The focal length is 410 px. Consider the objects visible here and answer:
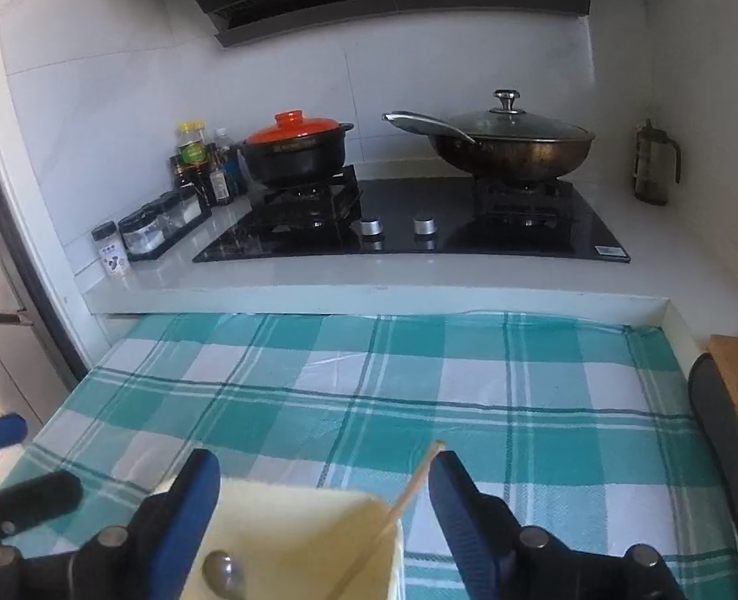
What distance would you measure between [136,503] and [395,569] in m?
0.314

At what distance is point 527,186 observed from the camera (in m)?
0.692

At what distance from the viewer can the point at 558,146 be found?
57.4 centimetres

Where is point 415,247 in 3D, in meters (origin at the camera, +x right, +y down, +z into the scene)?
(0.072, -0.081, 0.624)

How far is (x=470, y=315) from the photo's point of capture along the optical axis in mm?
535

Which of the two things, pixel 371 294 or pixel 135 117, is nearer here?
pixel 371 294

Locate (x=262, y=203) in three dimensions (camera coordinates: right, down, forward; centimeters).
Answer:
(-21.3, -20.2, 80.2)

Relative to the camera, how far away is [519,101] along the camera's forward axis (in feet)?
2.845

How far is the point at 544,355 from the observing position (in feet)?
1.527

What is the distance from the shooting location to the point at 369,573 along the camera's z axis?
0.189 m

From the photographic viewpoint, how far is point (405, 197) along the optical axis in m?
0.844

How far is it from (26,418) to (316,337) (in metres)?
1.376

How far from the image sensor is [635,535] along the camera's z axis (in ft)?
0.827

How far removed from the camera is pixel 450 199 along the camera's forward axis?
2.655 ft

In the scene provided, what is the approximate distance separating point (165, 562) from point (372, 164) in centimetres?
104.7

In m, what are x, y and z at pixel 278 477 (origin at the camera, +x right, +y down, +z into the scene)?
(-0.086, 0.170, 0.360)

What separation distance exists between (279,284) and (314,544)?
419mm

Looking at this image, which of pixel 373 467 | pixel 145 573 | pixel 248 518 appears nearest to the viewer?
pixel 145 573

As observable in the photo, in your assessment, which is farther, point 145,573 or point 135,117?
point 135,117

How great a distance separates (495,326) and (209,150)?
86.1 cm

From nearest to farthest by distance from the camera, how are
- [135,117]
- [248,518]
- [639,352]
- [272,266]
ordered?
[248,518] → [639,352] → [272,266] → [135,117]

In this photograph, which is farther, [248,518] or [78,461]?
[78,461]

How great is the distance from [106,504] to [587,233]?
2.601ft
